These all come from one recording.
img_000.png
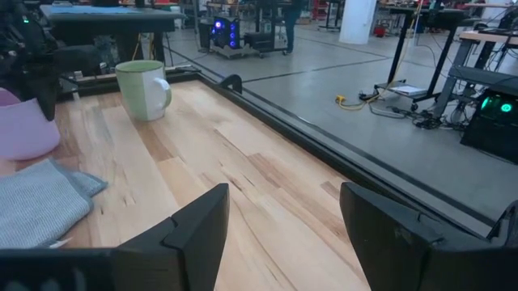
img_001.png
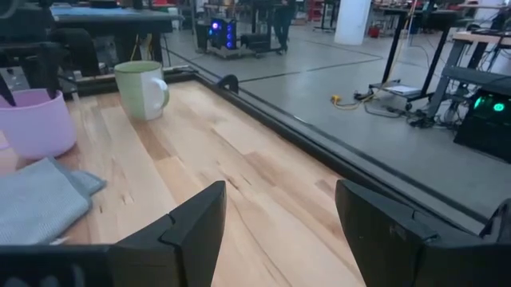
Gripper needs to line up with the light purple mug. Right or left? left
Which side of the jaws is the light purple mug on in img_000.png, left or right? left
